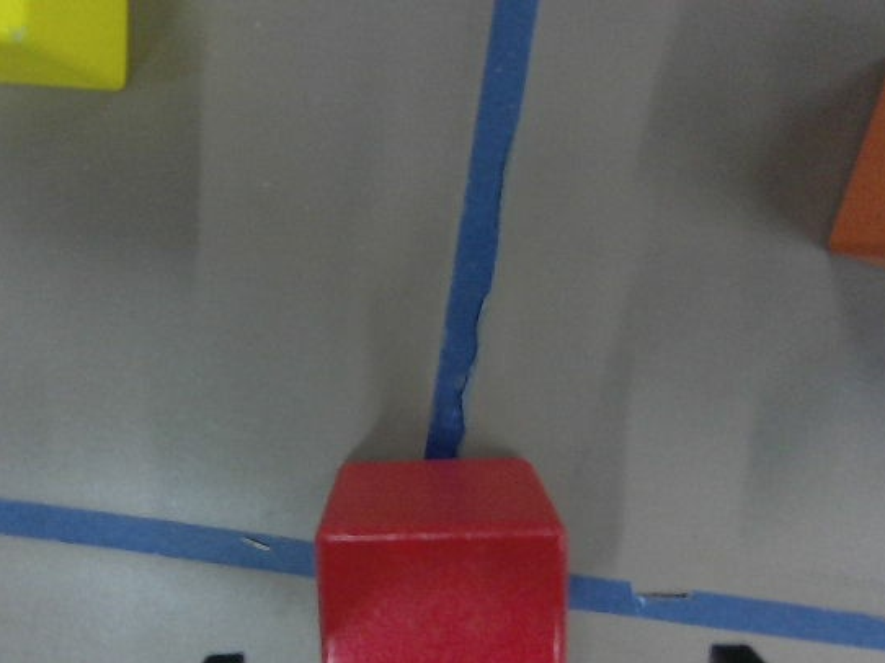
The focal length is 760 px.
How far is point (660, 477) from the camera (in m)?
0.193
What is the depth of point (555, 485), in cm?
19.3
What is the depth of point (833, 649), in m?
0.203
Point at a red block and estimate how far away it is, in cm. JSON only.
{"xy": [443, 570], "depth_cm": 14.6}
